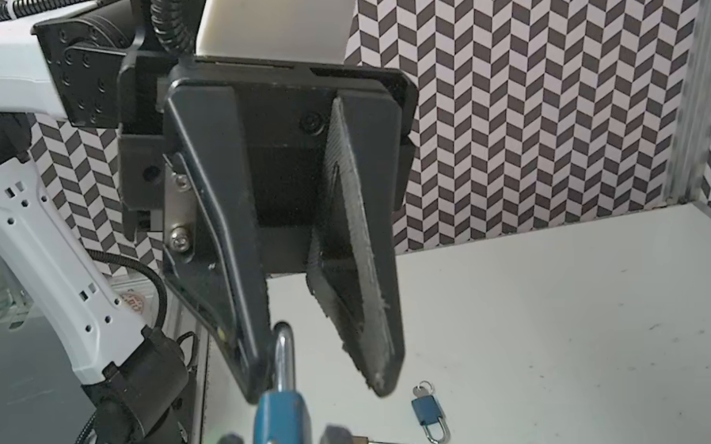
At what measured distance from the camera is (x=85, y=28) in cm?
25.7

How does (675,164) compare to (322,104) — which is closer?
(322,104)

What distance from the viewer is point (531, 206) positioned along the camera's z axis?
882 mm

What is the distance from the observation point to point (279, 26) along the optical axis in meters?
0.162

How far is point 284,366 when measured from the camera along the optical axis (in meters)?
0.121

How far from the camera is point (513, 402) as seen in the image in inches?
23.80

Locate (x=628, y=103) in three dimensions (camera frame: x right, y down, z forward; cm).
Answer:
(37.6, -16.6, 81.7)

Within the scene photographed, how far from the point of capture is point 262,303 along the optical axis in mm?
126

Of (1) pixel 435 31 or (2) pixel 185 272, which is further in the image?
(1) pixel 435 31

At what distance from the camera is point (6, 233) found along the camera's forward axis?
0.392 meters

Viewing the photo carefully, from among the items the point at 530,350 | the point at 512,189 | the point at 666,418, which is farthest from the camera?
the point at 512,189

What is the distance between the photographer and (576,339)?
2.186ft

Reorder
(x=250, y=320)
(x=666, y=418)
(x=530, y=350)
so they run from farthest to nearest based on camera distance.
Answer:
1. (x=530, y=350)
2. (x=666, y=418)
3. (x=250, y=320)

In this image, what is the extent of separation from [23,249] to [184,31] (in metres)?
0.323

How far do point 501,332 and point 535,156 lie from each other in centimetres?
28.0

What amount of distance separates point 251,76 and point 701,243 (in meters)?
0.788

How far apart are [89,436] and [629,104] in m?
0.817

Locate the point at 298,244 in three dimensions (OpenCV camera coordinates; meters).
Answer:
(-0.020, 0.007, 0.178)

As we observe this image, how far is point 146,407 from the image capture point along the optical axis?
1.541ft

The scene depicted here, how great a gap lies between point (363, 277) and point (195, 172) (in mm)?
51

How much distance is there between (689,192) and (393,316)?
897 mm

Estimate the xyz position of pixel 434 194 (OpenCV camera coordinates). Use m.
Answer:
(0.112, -0.044, 0.835)

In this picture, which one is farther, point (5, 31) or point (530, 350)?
point (530, 350)
